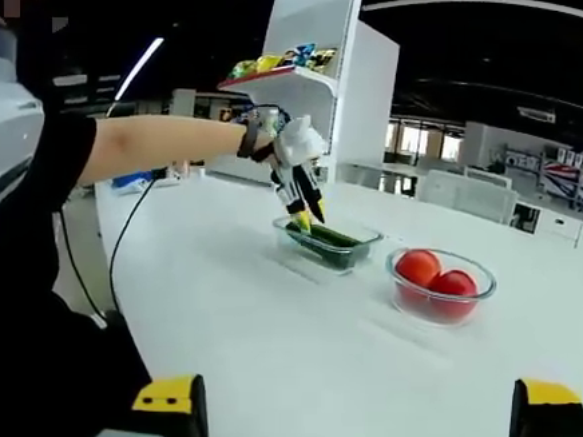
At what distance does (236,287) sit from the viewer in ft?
1.395

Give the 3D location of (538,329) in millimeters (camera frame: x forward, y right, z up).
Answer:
(284, 371, -169)

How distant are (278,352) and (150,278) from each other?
278 millimetres

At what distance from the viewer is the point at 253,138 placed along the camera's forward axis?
1.582ft

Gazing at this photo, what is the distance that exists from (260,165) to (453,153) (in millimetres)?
6478

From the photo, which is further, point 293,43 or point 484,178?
point 484,178

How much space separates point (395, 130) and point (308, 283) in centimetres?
646.3

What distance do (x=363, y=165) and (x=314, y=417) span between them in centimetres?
341.3

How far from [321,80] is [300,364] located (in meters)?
1.232

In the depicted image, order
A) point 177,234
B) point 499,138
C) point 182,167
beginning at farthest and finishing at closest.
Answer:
1. point 499,138
2. point 182,167
3. point 177,234

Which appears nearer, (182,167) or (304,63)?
(304,63)

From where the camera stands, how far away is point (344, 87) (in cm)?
131.2

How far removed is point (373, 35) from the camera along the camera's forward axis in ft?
9.527

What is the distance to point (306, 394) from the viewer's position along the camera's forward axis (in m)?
0.233

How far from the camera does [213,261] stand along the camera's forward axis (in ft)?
1.685

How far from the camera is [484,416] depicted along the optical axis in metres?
0.173

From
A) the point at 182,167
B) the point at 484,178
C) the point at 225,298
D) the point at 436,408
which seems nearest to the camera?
the point at 436,408

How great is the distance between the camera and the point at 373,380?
9.70 inches

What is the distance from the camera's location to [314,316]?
1.184ft

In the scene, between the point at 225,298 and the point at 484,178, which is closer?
the point at 225,298

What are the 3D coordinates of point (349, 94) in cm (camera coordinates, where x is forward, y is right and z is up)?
(294.5, 58.9, 142.7)

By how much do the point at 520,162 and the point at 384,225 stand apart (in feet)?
22.710

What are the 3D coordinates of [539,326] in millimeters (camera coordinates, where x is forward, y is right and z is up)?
(290, 382, -168)
